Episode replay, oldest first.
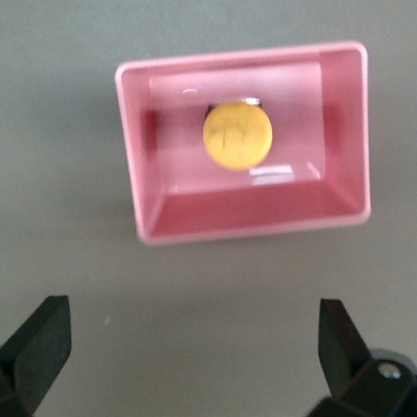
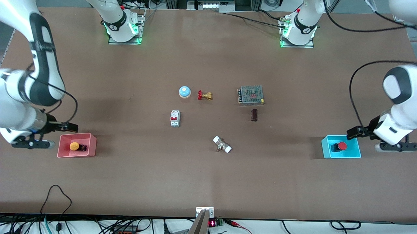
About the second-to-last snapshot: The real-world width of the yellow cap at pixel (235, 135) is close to 3.8 centimetres.
